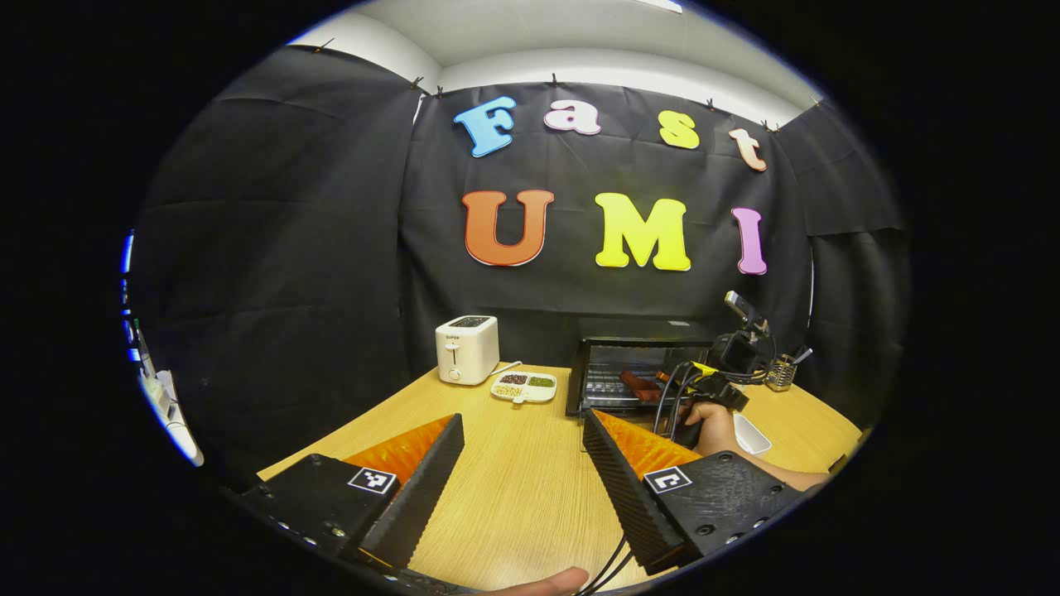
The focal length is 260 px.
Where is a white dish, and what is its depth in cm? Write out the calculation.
Location: (520, 391)
Edge pixels: (490, 387), (556, 387)
Size in pixels = 556 - 490 = 66 px
Physical size ≈ 15.3 cm
Depth = focal length · physical size / size in pixels = 260 · 15.3 / 66 = 60.3 cm
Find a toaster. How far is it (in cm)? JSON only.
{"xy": [465, 338], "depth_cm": 60.7}
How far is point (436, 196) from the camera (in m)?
0.846
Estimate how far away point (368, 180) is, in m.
0.669
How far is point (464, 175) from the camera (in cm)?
86.4
